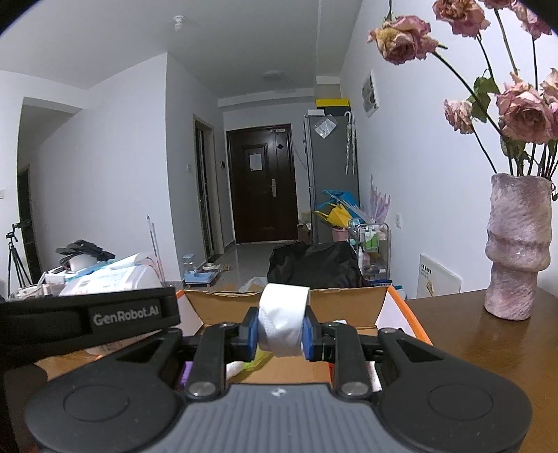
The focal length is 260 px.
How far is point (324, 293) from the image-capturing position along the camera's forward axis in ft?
1.224

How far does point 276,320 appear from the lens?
0.126 metres

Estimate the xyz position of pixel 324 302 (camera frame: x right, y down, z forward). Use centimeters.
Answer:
(6.6, 7.6, 37.6)

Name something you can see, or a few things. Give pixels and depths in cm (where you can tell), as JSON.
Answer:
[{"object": "pink vase", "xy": [520, 251]}, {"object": "white tape roll", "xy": [283, 322], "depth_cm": 12.5}, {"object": "open box", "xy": [401, 314], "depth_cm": 28.9}]

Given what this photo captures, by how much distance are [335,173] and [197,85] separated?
2.415 metres

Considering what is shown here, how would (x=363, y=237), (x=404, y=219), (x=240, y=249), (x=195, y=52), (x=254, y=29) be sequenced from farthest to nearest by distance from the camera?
(x=240, y=249) > (x=195, y=52) > (x=254, y=29) > (x=363, y=237) > (x=404, y=219)

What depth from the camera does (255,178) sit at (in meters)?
4.545

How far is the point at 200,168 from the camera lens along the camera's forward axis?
3.480 meters

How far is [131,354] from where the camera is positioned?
0.237ft

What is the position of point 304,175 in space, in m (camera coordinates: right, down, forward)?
(0.445, -1.367, 4.489)

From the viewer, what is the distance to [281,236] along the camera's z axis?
15.609 ft

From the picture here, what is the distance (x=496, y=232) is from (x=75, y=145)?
3.857 metres

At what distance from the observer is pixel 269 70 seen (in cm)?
305.8

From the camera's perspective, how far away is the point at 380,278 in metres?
1.868

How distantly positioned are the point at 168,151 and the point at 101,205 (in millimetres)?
1074

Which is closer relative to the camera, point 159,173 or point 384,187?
point 384,187

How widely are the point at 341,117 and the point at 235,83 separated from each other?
6.413 feet

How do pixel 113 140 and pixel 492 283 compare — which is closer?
pixel 492 283
